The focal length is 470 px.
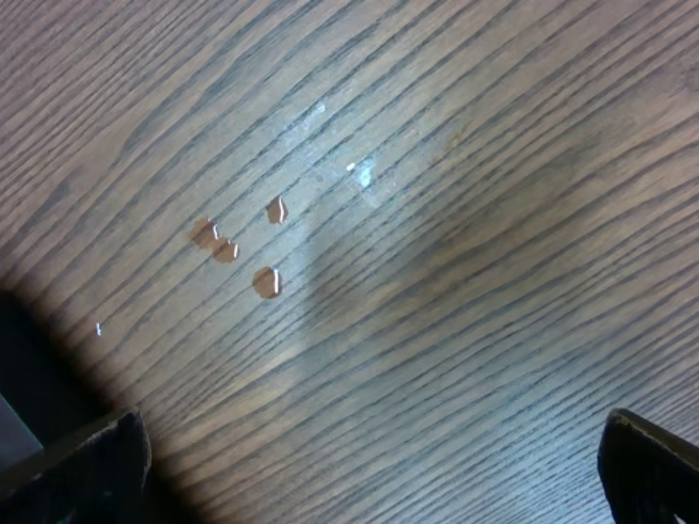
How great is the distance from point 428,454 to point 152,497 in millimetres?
125

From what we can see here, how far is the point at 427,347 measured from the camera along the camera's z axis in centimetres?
20.3

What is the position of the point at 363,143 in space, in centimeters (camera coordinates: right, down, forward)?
(0.6, -4.9, 19.3)

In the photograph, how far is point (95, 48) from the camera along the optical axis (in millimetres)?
202

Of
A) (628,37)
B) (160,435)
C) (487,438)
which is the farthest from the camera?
(160,435)

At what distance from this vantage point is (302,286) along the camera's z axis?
0.21 metres

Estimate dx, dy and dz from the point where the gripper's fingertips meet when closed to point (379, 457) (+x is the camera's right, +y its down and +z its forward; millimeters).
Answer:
(9, 54, 118)

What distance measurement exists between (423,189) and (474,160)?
0.02m

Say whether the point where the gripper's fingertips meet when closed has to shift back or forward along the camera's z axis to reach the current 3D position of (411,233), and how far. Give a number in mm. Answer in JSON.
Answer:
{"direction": "forward", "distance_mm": 101}

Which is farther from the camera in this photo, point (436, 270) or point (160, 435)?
point (160, 435)

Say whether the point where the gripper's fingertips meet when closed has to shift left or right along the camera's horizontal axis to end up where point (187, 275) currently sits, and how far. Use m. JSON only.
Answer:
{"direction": "left", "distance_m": 0.076}

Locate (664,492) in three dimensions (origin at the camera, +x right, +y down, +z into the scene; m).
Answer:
(0.051, 0.037, 0.073)

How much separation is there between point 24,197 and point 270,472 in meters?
0.17

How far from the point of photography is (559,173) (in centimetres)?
18.5

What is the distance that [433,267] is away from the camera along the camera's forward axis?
19.7 centimetres

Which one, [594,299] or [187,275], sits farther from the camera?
[187,275]

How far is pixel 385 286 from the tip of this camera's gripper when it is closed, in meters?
0.11

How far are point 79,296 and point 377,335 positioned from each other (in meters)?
0.14

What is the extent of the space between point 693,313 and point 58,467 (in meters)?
0.22

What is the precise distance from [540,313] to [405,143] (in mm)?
91

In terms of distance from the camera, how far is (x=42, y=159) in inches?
8.35

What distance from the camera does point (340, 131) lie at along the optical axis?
194mm

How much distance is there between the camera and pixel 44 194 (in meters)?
0.21

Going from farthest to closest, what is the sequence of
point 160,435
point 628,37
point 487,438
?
point 160,435 → point 487,438 → point 628,37

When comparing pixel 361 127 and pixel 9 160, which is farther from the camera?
pixel 9 160

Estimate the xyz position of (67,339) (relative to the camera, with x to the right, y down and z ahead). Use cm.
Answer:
(-13.0, 3.6, 22.4)

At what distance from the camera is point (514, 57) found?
0.18 m
